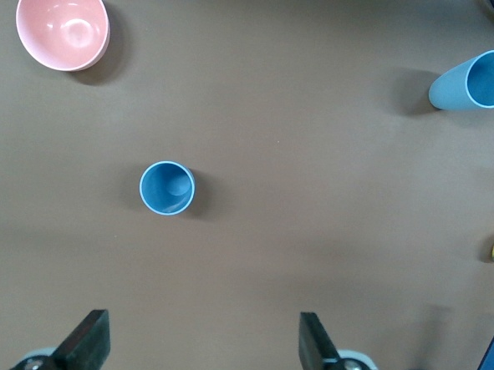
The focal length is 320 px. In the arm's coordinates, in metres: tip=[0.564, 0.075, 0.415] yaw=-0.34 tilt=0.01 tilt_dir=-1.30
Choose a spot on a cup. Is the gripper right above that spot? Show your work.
Cup: pixel (168, 183)
Where the gripper would land: (219, 206)
Gap right in the picture ≈ -0.089 m
Gap up in the picture ≈ 0.044 m
Picture right, in the arm's axes = (cos(yaw), sin(yaw)) = (cos(-0.34), sin(-0.34)) = (0.943, -0.333)
Picture up, in the arm's axes = (-sin(yaw), cos(yaw)) = (0.333, 0.943)
Move = gap right × picture right + gap up × picture up = -0.089 × (0.943, -0.333) + 0.044 × (0.333, 0.943) = (-0.069, 0.071) m
Goal = tip + move = (0.564, 0.075) + (-0.069, 0.071) = (0.495, 0.146) m
Distance to move = √((-0.069)² + 0.071²) = 0.099 m
Lined up (within 0.02 m)? 0.099 ≥ 0.02, so no
